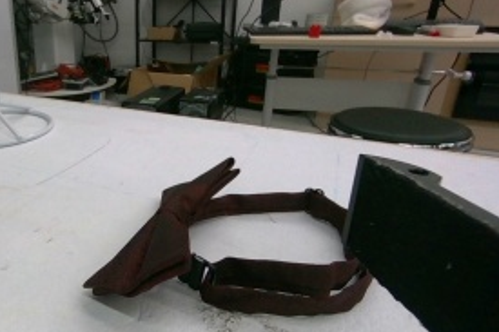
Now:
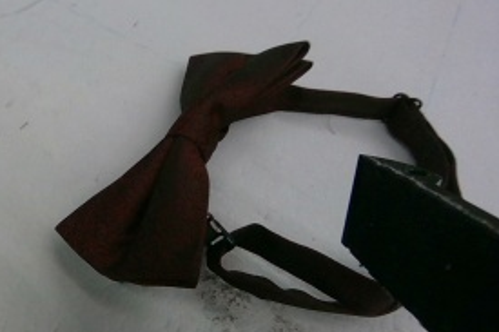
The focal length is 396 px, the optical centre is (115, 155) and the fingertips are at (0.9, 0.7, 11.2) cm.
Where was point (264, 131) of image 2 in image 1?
[225, 226]
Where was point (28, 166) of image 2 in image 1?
[55, 260]
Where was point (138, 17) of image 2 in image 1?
[123, 180]
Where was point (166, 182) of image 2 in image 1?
[158, 233]
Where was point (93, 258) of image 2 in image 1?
[115, 288]
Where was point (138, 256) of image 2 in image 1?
[147, 274]
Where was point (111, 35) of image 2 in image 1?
[105, 189]
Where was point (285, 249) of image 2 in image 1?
[258, 270]
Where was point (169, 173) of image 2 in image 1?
[160, 228]
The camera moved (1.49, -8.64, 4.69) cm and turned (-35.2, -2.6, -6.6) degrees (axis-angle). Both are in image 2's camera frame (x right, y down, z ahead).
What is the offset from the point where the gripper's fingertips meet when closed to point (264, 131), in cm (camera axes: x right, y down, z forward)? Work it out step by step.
Same point in image 1: (225, 226)
Lens distortion: small
Without the rotation = (225, 226) rotated by (35.2, 2.6, 6.6) degrees = (260, -15)
Parallax in y = -15 − 131 = -146 px
Pixels from centre = -15 − 155 = -170 px
Depth = (focal length × move down − pixels from centre × move ahead) / parallax = (396 × (-8.64) − (-170) × 4.69) / (-146) = (-3421.44 − (-797.3)) / (-146) = -2624.14 / (-146) = 18.0 cm
Right of the camera = (x − centre x) × depth / focal length = (264 − 115) × 18.0 / 396 = 6.8 cm
Down from the camera = (y − centre y) × depth / focal length = (131 − 155) × 18.0 / 396 = -1.1 cm
Offset = (right, down, depth) − fingertips = (6.8, -1.1, 18.0) − (0.9, 0.7, 11.2) = (5.9, -1.8, 6.8) cm
If I closed now, would that point be between the fingertips? no
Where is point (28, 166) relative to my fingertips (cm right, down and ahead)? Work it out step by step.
Same point in image 1: (55, 260)
Lens distortion: small
Without the rotation = (55, 260) rotated by (35.2, 2.6, 6.6) degrees = (75, 2)
Parallax in y = 2 − 166 = -164 px
Pixels from centre = 2 − 155 = -153 px
Depth = (focal length × move down − pixels from centre × move ahead) / parallax = (396 × (-8.64) − (-153) × 4.69) / (-164) = (-3421.44 − (-717.57)) / (-164) = -2703.87 / (-164) = 16.5 cm
Right of the camera = (x − centre x) × depth / focal length = (28 − 115) × 16.5 / 396 = -3.6 cm
Down from the camera = (y − centre y) × depth / focal length = (166 − 155) × 16.5 / 396 = 0.5 cm
Offset = (right, down, depth) − fingertips = (-3.6, 0.5, 16.5) − (0.9, 0.7, 11.2) = (-4.5, -0.2, 5.3) cm
If I closed now, would that point be between the fingertips? no
